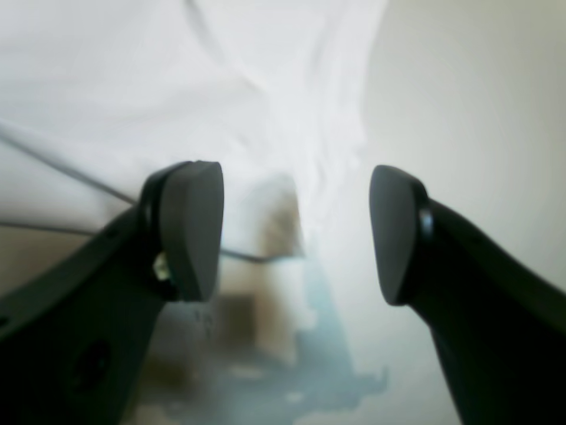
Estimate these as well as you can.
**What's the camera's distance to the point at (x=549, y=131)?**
roughly 249 mm

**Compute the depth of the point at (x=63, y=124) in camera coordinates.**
roughly 173 mm

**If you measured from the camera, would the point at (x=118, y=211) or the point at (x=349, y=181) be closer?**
the point at (x=118, y=211)

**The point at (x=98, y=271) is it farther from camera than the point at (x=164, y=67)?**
no

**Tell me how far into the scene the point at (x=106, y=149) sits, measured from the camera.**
roughly 177 mm

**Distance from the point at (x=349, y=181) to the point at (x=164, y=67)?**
roughly 129 mm

